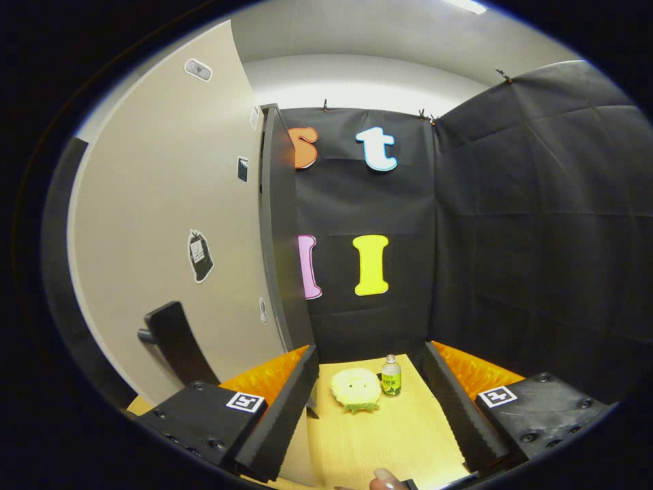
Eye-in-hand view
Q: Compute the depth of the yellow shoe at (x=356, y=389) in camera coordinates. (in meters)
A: Roughly 0.540 m.
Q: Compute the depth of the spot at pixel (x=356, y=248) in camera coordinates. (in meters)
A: Roughly 0.962 m.
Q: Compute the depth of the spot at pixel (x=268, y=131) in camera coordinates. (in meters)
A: Roughly 0.400 m.
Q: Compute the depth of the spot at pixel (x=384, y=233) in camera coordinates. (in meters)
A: Roughly 0.963 m.
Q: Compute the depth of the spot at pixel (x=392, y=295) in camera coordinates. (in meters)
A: Roughly 0.983 m.
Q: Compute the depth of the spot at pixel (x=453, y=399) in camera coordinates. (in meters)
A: Roughly 0.066 m.
